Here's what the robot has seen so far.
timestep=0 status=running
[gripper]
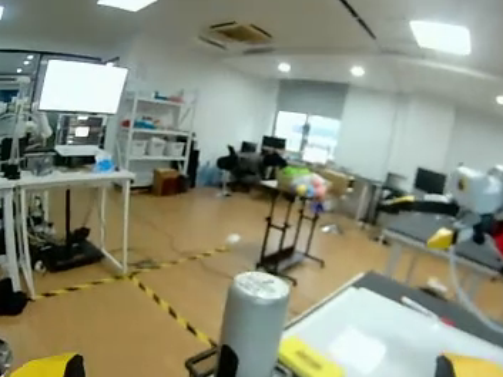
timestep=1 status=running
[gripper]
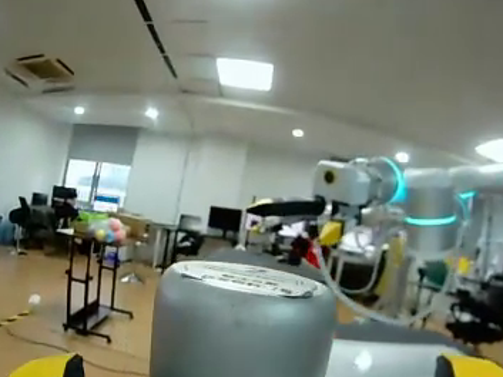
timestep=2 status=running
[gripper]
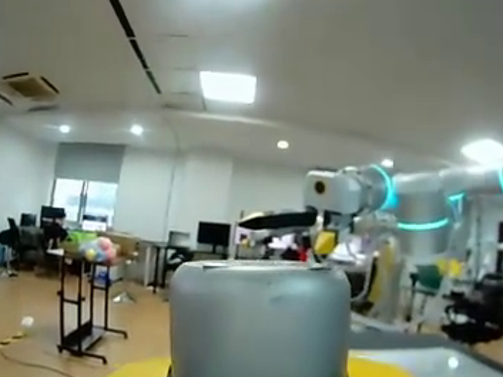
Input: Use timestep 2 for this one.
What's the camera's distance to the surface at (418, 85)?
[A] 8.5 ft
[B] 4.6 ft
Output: A
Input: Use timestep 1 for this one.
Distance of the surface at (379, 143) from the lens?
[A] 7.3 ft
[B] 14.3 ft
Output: B
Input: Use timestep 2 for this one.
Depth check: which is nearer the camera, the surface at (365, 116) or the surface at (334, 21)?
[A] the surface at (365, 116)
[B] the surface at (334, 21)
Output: B
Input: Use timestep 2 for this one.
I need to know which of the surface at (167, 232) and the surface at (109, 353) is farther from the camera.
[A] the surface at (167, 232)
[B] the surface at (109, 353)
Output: A
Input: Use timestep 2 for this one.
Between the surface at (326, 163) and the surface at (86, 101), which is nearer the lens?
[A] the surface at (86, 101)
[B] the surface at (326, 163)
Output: A
